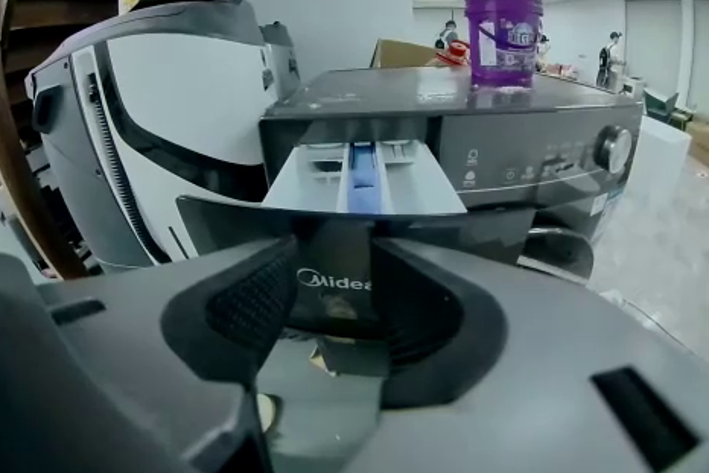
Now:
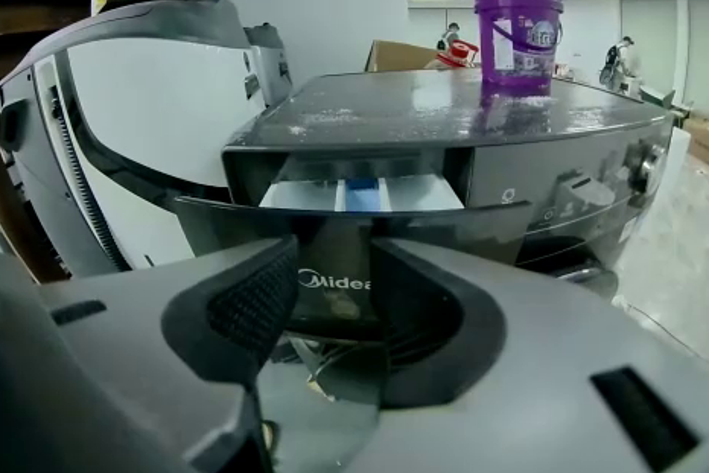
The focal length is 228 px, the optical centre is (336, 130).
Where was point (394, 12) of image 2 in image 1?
[399, 12]
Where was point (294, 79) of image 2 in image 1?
[302, 75]
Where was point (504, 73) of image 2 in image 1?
[488, 68]
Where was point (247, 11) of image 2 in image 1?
[262, 11]
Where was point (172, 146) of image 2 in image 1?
[201, 128]
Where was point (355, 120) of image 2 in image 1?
[358, 101]
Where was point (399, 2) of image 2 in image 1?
[403, 2]
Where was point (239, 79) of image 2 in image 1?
[257, 73]
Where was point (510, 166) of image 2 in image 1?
[473, 132]
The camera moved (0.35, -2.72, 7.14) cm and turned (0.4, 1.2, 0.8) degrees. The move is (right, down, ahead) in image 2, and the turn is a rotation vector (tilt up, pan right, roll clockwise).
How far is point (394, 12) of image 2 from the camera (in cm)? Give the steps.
In image 1: (399, 12)
Lens distortion: too large to triangulate
Estimated depth ≈ 155.0 cm
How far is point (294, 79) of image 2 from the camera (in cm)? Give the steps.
In image 1: (302, 75)
Lens distortion: small
Corrected for the turn = (302, 75) rotated by (-0.4, -1.2, -0.8) degrees = (296, 77)
Disparity in x = 296 - 294 = 2 px, too small to triangulate
Estimated depth ≈ 160.9 cm
